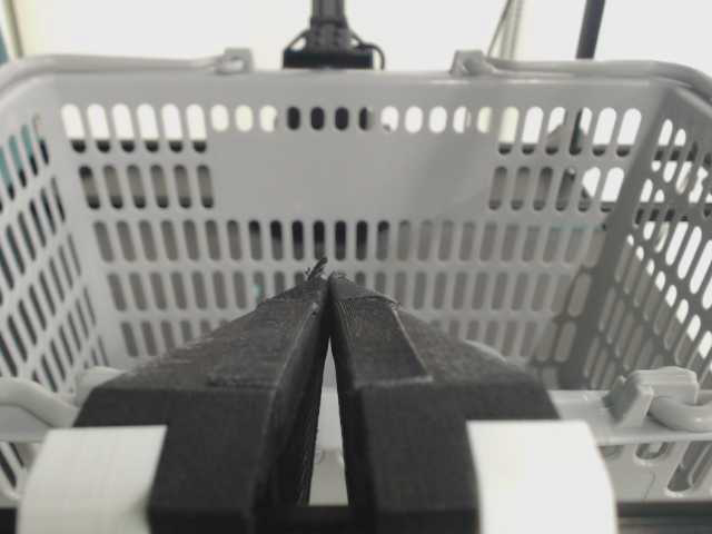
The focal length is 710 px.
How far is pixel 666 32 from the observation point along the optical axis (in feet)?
3.91

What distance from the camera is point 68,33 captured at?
1122mm

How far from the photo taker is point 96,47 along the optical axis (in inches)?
44.46

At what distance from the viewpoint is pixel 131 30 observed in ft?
3.65

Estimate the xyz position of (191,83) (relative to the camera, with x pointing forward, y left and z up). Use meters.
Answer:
(0.421, 0.090, 0.106)

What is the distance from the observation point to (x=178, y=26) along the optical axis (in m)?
1.10

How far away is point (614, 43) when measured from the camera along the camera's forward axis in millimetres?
1198

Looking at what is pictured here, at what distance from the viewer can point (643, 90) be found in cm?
43.2

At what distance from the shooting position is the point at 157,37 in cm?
111.5

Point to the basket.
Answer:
(334, 83)
